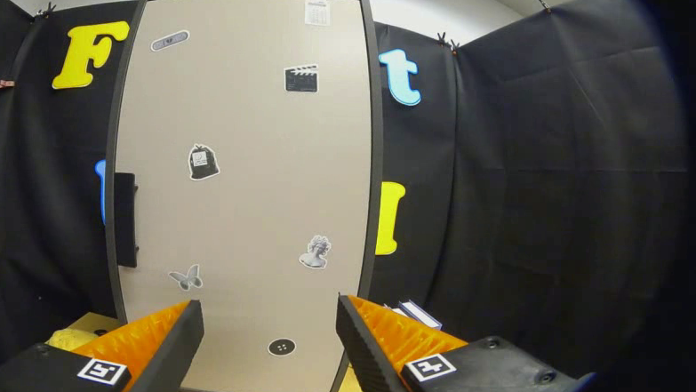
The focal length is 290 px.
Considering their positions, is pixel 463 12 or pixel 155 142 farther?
pixel 463 12

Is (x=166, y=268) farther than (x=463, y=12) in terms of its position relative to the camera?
No

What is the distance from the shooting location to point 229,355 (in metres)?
0.36

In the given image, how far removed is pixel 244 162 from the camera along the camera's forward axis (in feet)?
1.14

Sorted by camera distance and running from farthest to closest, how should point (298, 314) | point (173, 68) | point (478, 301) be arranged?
point (478, 301), point (298, 314), point (173, 68)

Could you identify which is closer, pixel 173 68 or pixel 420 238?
pixel 173 68

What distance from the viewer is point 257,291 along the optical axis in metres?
0.37

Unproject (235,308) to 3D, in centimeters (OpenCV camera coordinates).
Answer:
(-15.1, 18.9, 36.1)

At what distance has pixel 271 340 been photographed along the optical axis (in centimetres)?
38.1

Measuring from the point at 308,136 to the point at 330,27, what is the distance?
20.2 cm

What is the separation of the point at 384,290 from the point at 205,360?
76.6cm

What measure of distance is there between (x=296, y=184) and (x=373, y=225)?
127 mm

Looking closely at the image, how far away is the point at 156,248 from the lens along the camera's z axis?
32.2 centimetres

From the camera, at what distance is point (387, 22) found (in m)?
1.02

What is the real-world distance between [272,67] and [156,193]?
258 mm

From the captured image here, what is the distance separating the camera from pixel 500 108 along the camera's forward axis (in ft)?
3.32

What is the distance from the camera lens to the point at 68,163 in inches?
22.27

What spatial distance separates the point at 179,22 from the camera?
0.29 metres

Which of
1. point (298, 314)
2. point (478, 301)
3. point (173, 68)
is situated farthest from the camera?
point (478, 301)

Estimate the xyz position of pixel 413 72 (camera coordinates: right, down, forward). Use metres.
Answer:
(0.290, -0.529, 1.008)

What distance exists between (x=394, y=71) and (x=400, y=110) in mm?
169

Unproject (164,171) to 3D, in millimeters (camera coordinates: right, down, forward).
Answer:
(-242, -35, 318)

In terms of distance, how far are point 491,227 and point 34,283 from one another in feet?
5.67
